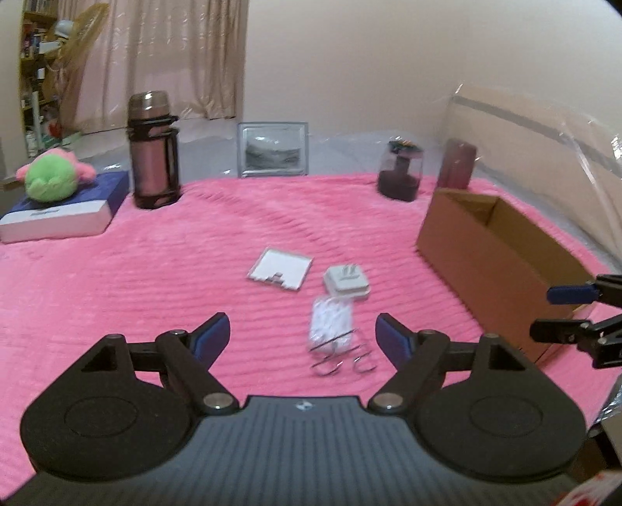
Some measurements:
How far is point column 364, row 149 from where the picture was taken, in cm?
124.1 cm.
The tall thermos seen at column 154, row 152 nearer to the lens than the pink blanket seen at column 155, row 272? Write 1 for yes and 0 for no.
0
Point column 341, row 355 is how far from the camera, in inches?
13.9 in.
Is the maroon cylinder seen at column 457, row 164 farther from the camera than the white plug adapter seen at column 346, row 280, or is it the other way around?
The maroon cylinder.
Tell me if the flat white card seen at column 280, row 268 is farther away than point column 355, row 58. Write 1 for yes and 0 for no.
0
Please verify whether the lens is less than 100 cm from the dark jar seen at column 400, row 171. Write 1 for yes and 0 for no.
1
